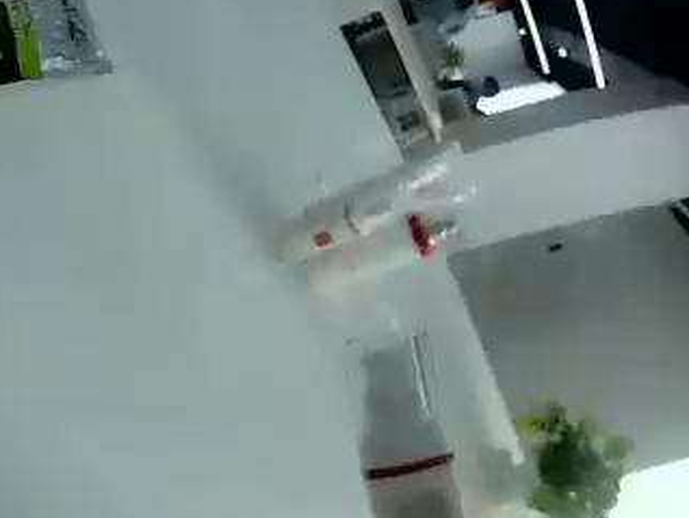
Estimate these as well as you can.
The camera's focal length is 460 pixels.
What's the distance to pixel (323, 230) from the camera position?
[A] 40.4 centimeters
[B] 77.8 centimeters
[A] 40.4 centimeters
which is nearer, pixel (679, 131) or pixel (122, 144)
[A] pixel (122, 144)
[B] pixel (679, 131)
[A] pixel (122, 144)
how much behind pixel (319, 148) is pixel (486, 135)
[A] 203.9 centimeters
[B] 118.9 centimeters
[A] 203.9 centimeters
If you measured straight from pixel (486, 135) to pixel (323, 230) with a ruler, what would you get?
[A] 253.2 centimeters
[B] 135.2 centimeters
[C] 72.3 centimeters
[D] 473.9 centimeters
[A] 253.2 centimeters
From where this photo was taken, how far away is pixel (503, 219)?
[A] 497.4 centimeters
[B] 278.9 centimeters
[B] 278.9 centimeters
Quick sanity check: pixel (607, 506) more than 35 centimeters out from the camera?
[A] No
[B] Yes
[B] Yes
